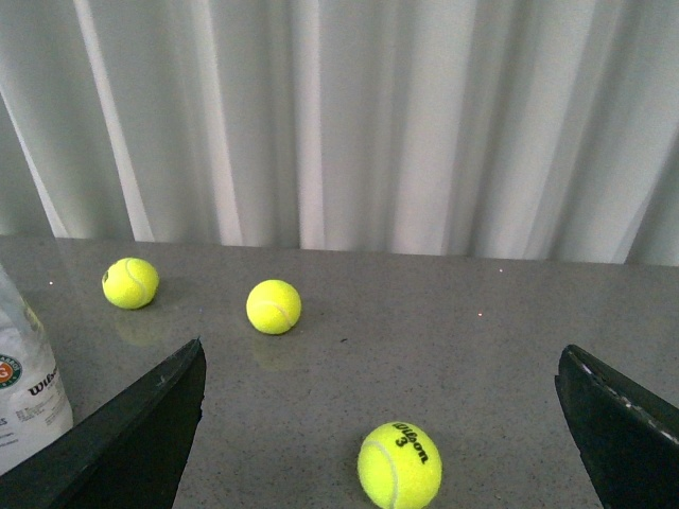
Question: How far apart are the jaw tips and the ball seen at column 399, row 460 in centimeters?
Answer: 25.5 cm

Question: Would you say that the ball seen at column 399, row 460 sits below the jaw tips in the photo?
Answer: yes

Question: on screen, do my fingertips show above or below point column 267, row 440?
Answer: above

